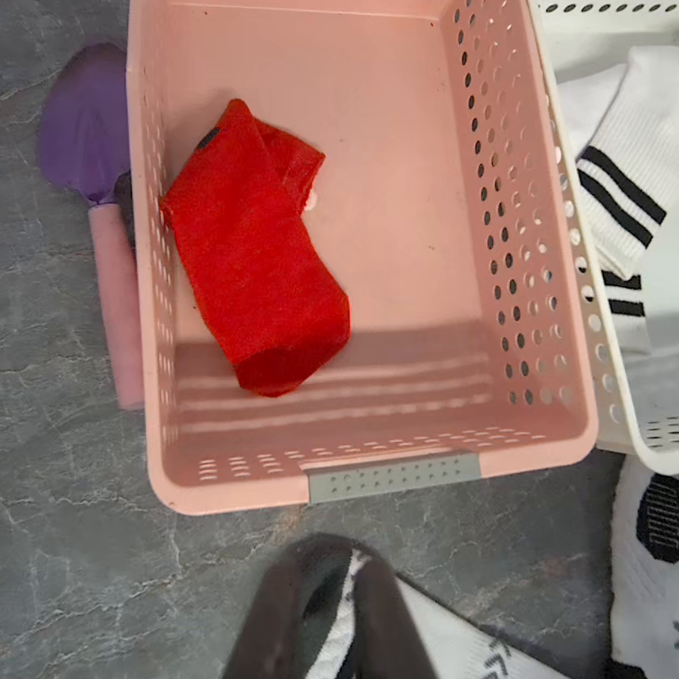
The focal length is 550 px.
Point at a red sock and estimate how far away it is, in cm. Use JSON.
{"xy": [269, 295], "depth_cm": 30.5}
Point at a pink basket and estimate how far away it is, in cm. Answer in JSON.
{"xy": [372, 49], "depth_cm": 37.7}
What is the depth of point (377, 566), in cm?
9.3
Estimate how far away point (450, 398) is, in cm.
34.0
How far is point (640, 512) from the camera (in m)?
0.34
